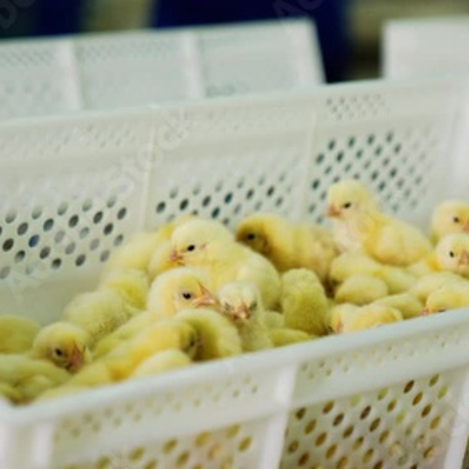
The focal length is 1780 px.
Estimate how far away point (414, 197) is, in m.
1.496
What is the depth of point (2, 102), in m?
1.590
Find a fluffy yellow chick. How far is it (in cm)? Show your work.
Pixel: (162, 304)
Edges: (95, 351), (204, 274)
Size in pixels = √((204 − 95)² + (351 − 274)²) = 133 px
Actual size ≈ 8.5 cm
Distance from the camera = focal length × actual size ÷ size in pixels = 1780 × 8.5 ÷ 133 = 113.8 cm
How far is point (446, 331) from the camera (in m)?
1.029
